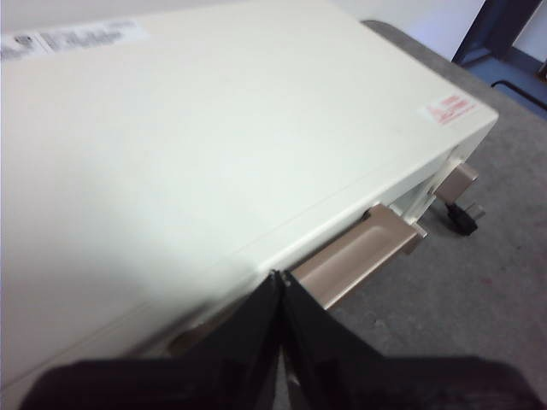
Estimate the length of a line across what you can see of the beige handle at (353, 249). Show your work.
Actual span ≈ 2.3 cm
Edges: (342, 235), (371, 272)
Span in pixels = √((371 - 342)² + (272 - 235)²) = 47 px
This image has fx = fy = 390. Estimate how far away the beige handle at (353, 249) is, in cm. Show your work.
Depth = focal length × actual span / span in pixels = 390 × 2.3 / 47 = 19.1 cm
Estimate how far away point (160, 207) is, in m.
0.170
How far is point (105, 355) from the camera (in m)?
0.128
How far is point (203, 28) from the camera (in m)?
0.284
